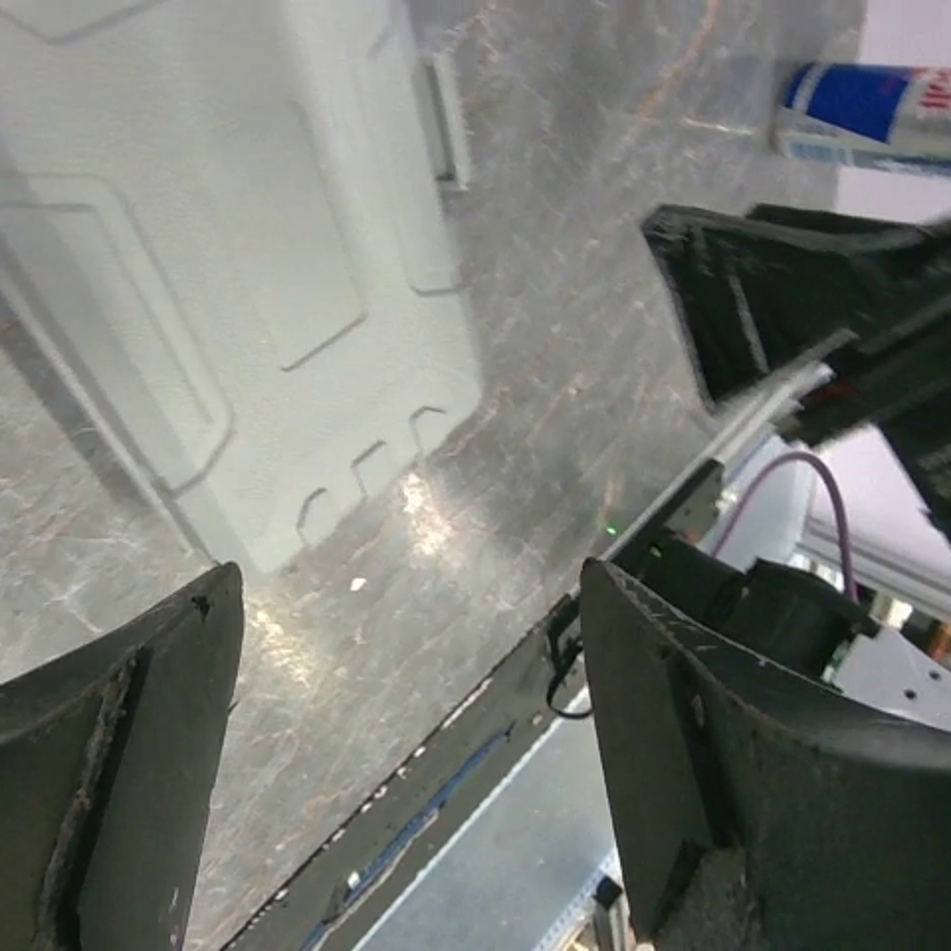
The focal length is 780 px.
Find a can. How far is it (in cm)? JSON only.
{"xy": [924, 123], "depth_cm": 39.9}
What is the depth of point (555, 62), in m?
0.310
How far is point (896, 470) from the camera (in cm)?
72.6
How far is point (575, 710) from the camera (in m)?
0.590
